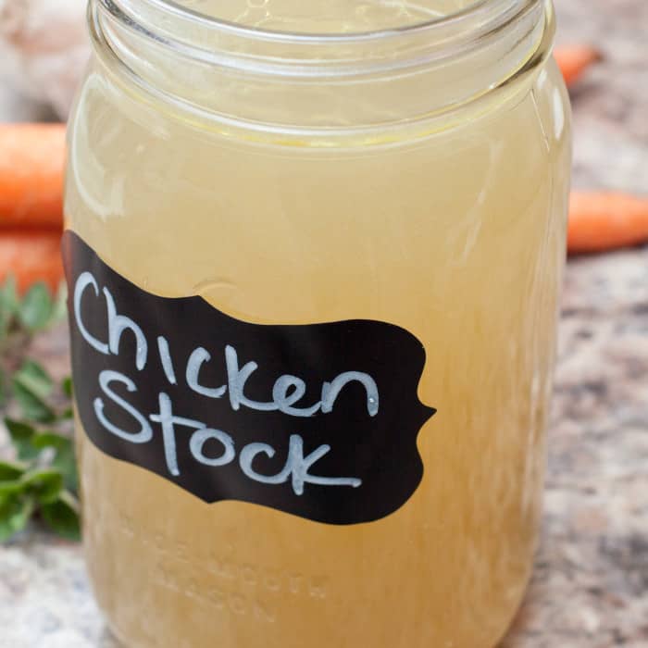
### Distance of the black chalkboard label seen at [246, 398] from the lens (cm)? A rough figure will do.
31cm

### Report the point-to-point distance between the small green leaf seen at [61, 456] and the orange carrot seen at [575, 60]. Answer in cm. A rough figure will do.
21cm

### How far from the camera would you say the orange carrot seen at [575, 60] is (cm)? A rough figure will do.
53cm

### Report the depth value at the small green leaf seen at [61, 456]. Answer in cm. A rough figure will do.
41cm

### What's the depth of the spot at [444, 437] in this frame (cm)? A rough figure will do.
33cm

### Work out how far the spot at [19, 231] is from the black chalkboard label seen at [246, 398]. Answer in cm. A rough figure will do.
20cm

